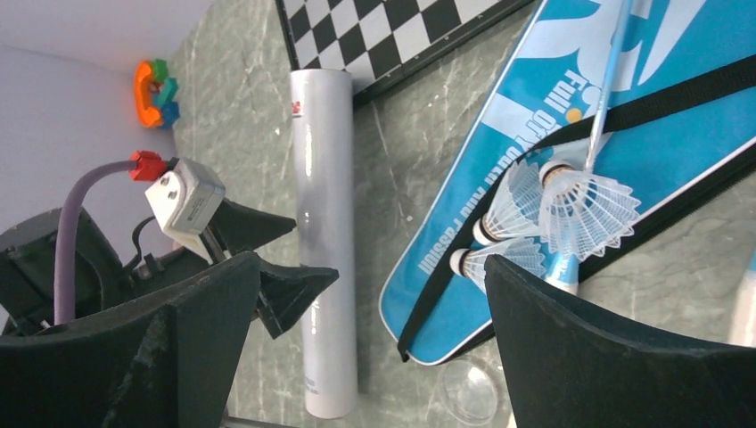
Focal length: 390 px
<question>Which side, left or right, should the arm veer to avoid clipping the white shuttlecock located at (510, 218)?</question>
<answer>Left</answer>
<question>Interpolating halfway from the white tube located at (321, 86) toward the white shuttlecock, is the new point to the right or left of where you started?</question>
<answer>Right</answer>
